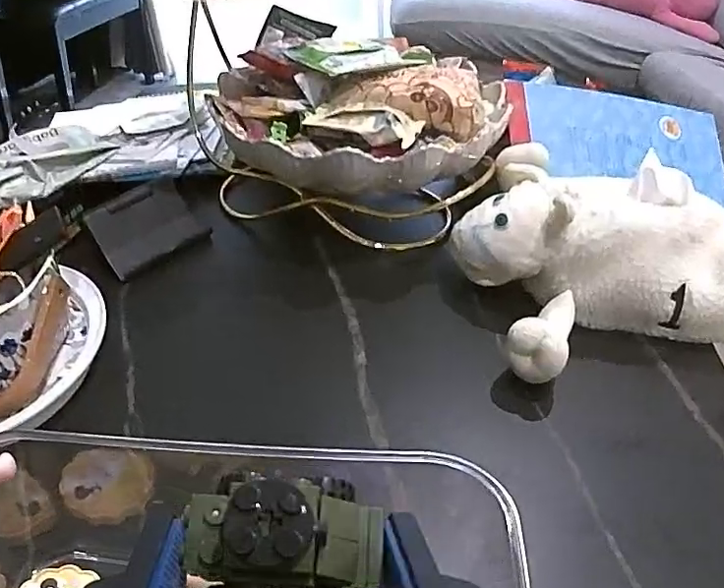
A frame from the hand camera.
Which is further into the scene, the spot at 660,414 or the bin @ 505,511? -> spot at 660,414
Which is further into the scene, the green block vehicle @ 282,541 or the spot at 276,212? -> spot at 276,212
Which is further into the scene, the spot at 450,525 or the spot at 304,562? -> spot at 450,525
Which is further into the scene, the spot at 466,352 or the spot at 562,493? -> spot at 466,352
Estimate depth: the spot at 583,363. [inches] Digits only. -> 16.9
